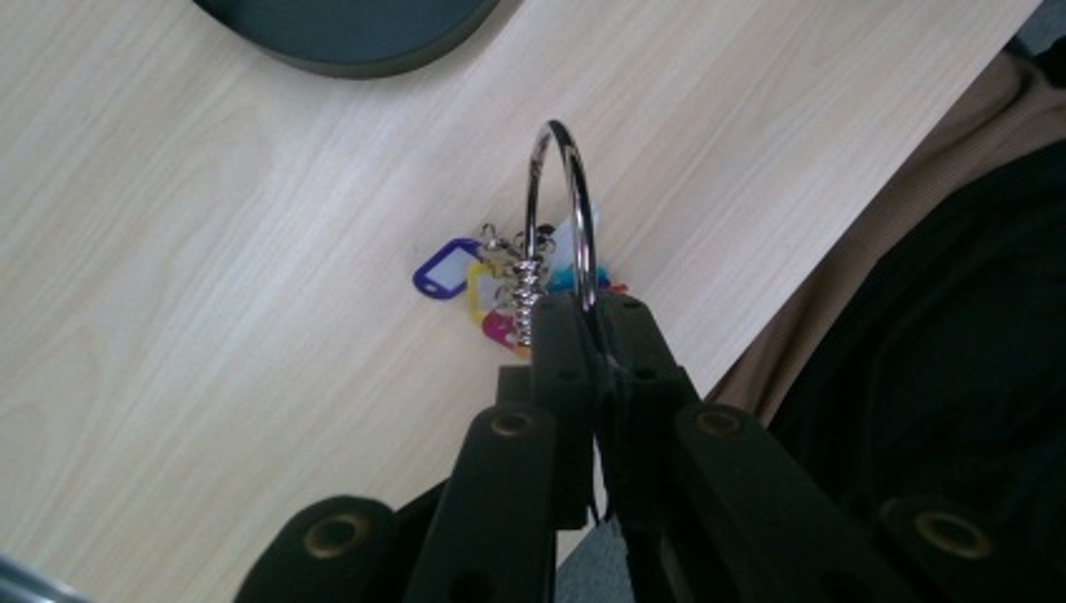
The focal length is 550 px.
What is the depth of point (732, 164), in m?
0.264
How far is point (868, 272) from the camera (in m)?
0.341
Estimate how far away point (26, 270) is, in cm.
23.5
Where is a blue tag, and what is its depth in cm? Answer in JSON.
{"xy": [438, 280], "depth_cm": 25.1}
